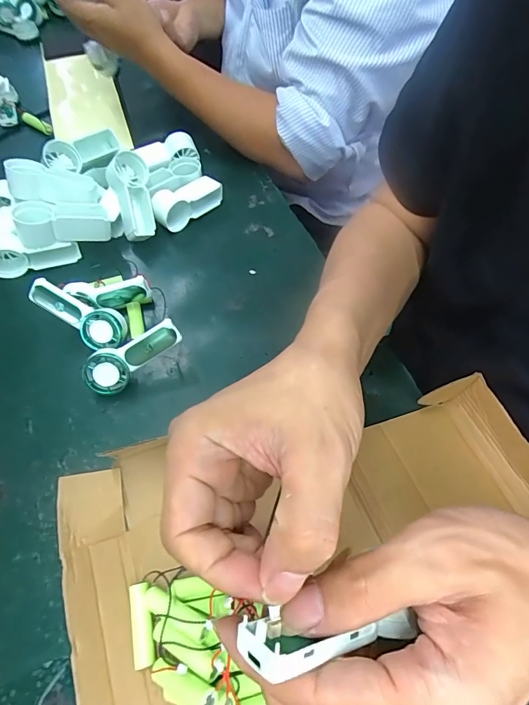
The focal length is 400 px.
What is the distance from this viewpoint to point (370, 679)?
13.4 cm

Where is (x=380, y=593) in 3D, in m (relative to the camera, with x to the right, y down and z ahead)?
(0.043, 0.089, 0.148)

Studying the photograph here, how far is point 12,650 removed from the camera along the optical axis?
0.908ft

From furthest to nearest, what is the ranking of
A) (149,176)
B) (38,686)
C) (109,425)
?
(149,176) > (109,425) > (38,686)

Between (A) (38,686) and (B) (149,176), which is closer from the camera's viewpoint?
(A) (38,686)

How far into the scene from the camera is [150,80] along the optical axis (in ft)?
2.103

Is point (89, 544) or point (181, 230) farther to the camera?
point (181, 230)

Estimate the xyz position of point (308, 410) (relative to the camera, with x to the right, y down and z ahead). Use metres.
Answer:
(0.019, 0.025, 0.172)

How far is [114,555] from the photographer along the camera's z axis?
0.303 meters

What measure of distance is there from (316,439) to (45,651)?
0.877 ft

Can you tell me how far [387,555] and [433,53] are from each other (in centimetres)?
31.8

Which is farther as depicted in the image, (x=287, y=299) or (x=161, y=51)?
(x=161, y=51)

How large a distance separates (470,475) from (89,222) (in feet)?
1.429

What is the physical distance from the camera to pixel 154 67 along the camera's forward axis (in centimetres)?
52.8

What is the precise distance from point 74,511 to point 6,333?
0.216 metres

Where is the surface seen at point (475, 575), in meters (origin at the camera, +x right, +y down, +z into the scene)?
(0.076, 0.080, 0.146)

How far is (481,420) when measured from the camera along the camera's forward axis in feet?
1.147

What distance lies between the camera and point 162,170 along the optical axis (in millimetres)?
500

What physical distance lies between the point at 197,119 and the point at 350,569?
1.922ft

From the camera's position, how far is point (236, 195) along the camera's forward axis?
521mm

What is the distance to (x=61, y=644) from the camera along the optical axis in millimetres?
280

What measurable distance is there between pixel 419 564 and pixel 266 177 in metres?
0.508

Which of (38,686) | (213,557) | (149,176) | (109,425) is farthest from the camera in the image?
(149,176)
